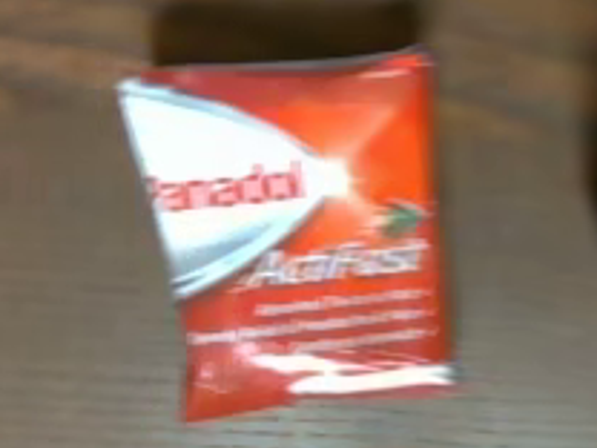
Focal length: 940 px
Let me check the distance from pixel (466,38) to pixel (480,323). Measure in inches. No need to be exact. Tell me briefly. Approximately 3 inches.
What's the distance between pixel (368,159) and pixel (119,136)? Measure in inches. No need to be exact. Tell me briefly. Just about 3 inches.
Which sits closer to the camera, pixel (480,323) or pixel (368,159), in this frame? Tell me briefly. The nearer one is pixel (368,159).
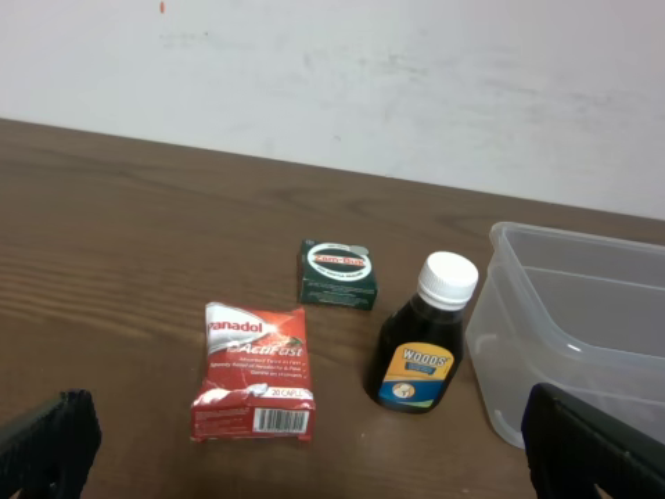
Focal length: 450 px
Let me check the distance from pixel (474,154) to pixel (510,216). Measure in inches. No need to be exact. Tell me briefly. Approximately 4 inches.
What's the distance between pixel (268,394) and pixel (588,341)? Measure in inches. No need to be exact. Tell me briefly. Just about 11 inches.
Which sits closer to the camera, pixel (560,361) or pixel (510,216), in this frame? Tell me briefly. The nearer one is pixel (560,361).
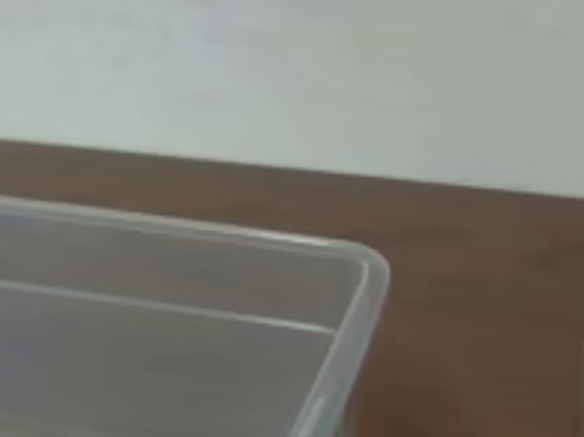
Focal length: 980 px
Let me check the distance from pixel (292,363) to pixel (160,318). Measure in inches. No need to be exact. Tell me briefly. Approximately 2 inches.
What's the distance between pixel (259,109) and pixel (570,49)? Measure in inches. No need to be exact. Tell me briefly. Just about 8 inches.
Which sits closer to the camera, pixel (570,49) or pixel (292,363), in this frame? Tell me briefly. The nearer one is pixel (292,363).
